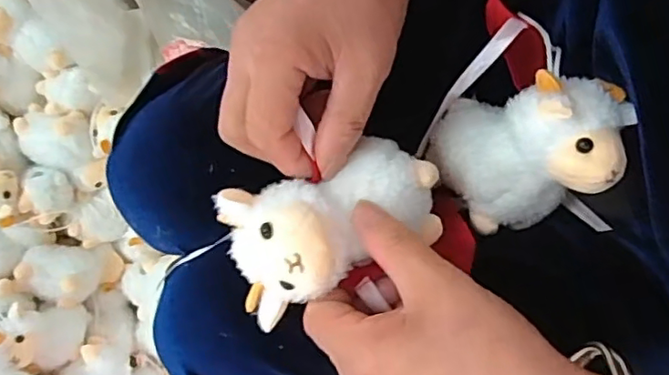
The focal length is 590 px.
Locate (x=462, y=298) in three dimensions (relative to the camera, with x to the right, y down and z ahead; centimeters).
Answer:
(5.6, 4.8, 25.8)

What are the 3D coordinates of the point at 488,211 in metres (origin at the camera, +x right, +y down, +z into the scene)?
(0.088, 0.014, 0.339)

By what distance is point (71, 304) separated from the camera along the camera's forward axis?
679 millimetres

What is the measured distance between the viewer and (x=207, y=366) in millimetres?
332

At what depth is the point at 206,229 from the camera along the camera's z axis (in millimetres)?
353

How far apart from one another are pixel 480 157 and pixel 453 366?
0.422 feet

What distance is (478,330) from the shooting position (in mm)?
247

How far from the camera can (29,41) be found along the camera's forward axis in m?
0.626

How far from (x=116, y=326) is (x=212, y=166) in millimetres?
454

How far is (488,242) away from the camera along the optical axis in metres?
0.353

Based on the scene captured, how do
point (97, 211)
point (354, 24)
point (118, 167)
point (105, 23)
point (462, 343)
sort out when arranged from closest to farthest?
point (462, 343) → point (354, 24) → point (118, 167) → point (105, 23) → point (97, 211)

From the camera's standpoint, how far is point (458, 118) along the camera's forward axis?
1.174 feet

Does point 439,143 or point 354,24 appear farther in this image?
point 439,143

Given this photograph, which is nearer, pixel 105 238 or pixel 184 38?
pixel 184 38

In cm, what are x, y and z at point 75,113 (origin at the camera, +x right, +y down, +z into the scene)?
(-29.8, -8.5, 67.8)

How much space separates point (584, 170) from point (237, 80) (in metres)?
0.177

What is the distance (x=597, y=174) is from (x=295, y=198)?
0.150 m

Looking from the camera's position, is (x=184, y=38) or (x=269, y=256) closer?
(x=269, y=256)

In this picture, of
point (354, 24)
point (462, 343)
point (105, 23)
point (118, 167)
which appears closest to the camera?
point (462, 343)

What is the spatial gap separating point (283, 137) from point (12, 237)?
519 mm

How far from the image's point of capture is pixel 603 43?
0.315 meters

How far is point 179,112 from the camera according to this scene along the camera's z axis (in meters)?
0.345

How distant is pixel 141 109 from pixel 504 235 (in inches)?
9.12
